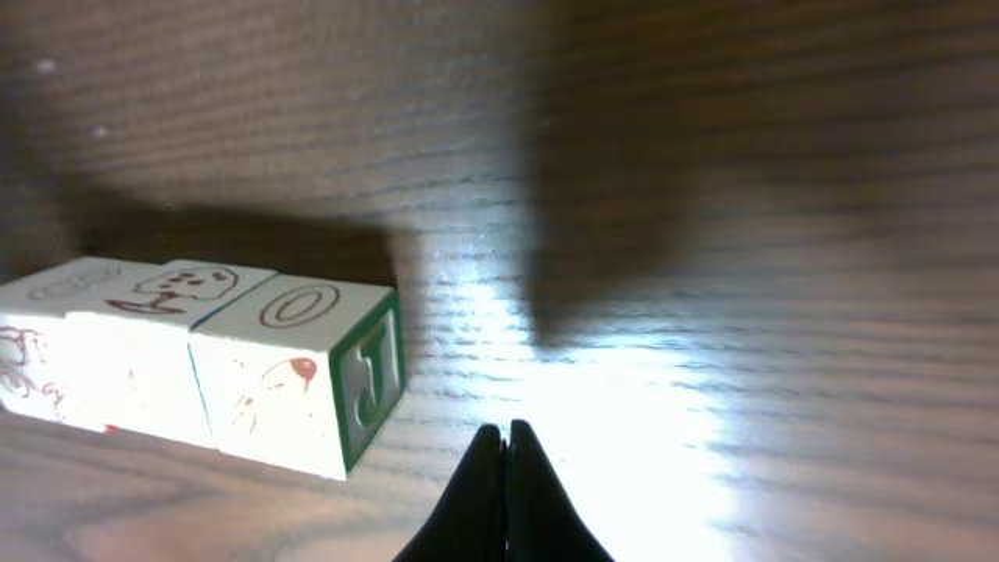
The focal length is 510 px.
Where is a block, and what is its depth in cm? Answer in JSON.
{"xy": [297, 352], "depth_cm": 9.1}
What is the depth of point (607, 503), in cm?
12.3
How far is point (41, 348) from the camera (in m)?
0.106
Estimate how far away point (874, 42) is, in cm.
7.6
